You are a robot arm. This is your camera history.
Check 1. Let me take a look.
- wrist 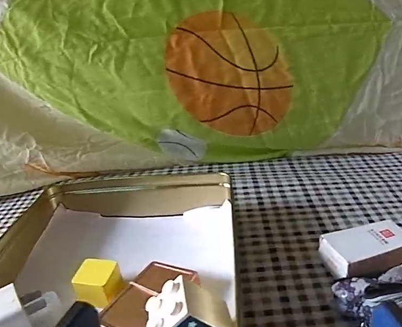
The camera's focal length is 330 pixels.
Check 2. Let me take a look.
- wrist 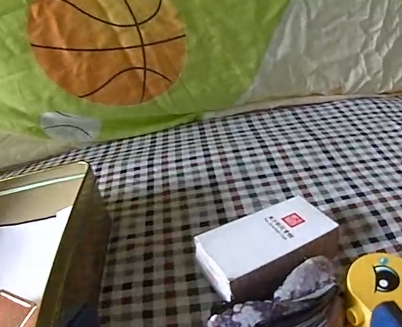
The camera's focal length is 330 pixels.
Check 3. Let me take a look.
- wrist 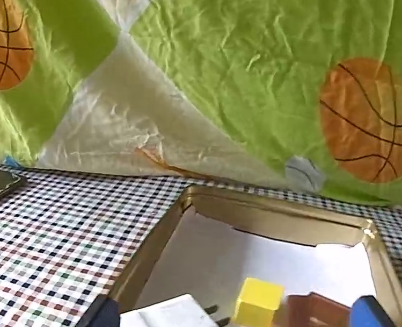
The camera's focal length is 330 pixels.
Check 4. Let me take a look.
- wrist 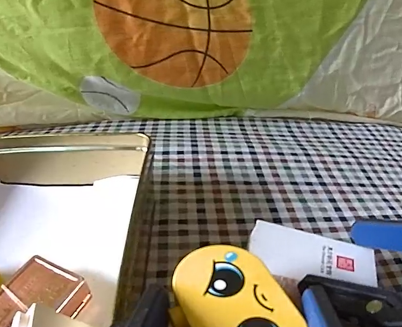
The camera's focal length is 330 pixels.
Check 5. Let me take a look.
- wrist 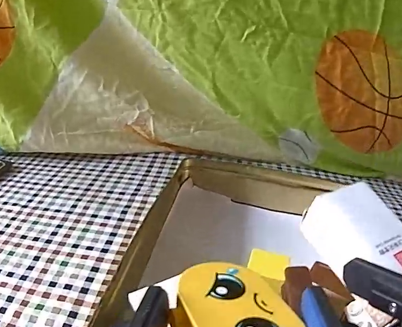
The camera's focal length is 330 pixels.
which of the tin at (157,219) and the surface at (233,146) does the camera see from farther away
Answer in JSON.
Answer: {"result": "surface at (233,146)"}
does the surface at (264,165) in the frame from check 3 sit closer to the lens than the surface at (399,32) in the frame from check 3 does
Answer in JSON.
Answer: {"result": false}
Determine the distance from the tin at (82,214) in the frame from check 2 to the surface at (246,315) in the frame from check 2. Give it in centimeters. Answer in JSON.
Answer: {"result_cm": 12.0}
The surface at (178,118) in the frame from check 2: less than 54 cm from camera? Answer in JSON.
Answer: {"result": true}
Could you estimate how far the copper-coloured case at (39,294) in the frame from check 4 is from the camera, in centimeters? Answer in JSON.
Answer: {"result_cm": 14.2}
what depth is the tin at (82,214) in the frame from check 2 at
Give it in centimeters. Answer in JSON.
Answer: {"result_cm": 19.5}
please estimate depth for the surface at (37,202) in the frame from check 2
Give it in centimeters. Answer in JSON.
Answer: {"result_cm": 25.3}
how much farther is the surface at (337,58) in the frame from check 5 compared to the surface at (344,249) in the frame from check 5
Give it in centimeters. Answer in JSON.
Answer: {"result_cm": 20.2}
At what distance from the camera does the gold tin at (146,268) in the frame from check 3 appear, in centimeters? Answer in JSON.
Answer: {"result_cm": 24.2}
